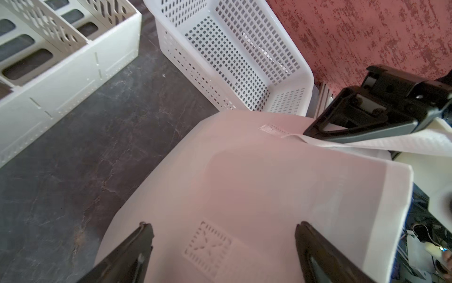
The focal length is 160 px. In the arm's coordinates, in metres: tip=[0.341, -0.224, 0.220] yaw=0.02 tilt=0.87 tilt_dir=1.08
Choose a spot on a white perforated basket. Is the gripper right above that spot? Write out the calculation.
White perforated basket: pixel (226, 41)
Going straight down, the gripper lands at: (162, 201)
Offset right in the picture ≈ 0.121 m
Offset up in the picture ≈ 0.359 m
Picture right, in the arm's axes = (cos(yaw), sin(yaw)) = (cos(0.02), sin(0.02)) = (1.000, 0.020)
Picture up, in the arm's axes = (-sin(yaw), cos(yaw)) = (-0.020, 1.000)
Move = offset right · picture right + offset up · picture up = 0.121 · (1.000, 0.020) + 0.359 · (-0.020, 1.000) = (0.114, 0.361) m
Goal = tip + move = (0.341, -0.224) + (0.114, 0.361) = (0.455, 0.137) m
Length of the move = √(0.114² + 0.361²) = 0.379 m
Lined up (within 0.02 m)? 0.379 ≥ 0.02, so no
